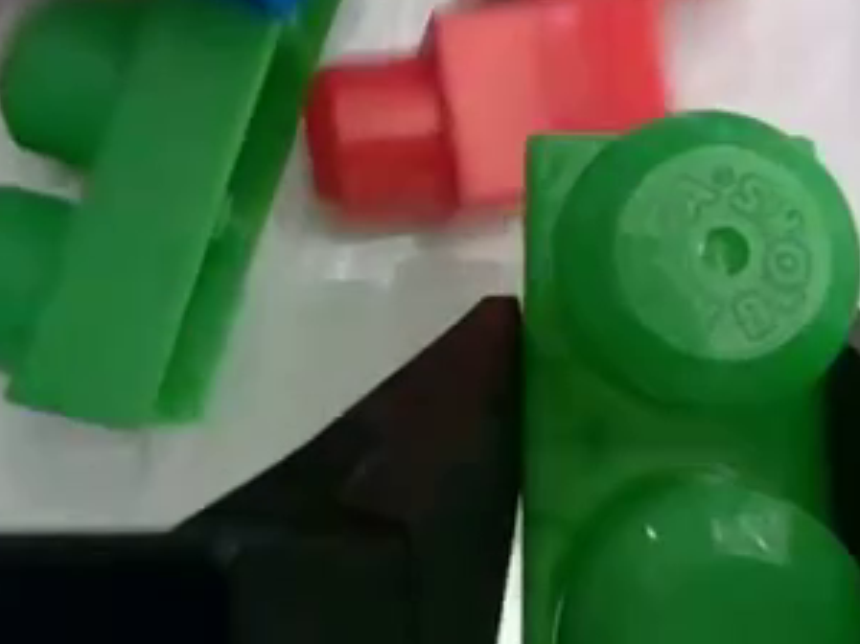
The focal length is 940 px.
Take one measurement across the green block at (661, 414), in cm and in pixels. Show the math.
Actual size ≈ 2.9 cm
Edges: (527, 414), (821, 414)
Size in pixels = 821 − 527 = 294 px
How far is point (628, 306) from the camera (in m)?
0.078
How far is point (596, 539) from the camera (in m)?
0.079
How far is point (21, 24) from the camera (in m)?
0.138
